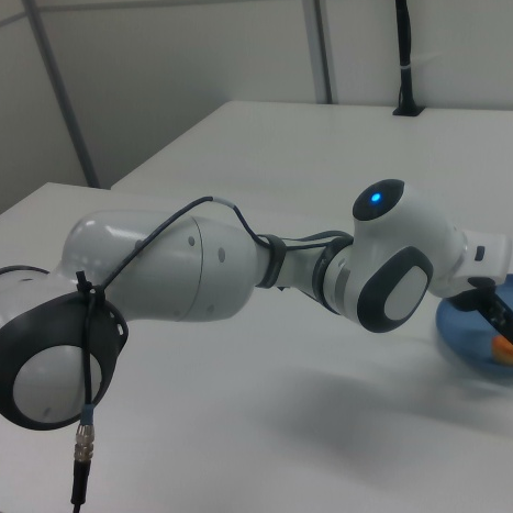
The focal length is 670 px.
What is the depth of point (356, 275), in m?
0.782
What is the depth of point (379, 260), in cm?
77.4
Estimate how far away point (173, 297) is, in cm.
63.0
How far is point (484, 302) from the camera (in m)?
0.890
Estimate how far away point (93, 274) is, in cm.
59.4
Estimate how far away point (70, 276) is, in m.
0.599
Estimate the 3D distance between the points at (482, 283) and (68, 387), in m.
0.510
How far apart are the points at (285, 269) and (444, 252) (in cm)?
19.8
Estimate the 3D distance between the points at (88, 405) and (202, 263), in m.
0.163
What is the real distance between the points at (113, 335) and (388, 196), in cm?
35.3
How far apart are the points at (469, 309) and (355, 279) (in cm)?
20.4
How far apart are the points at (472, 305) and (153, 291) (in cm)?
45.5
